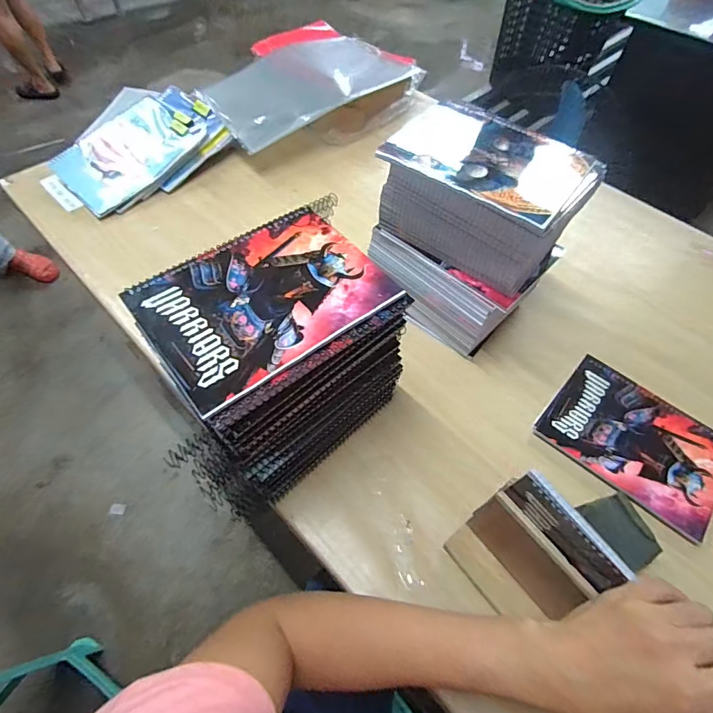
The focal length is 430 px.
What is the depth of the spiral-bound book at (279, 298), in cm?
36.9
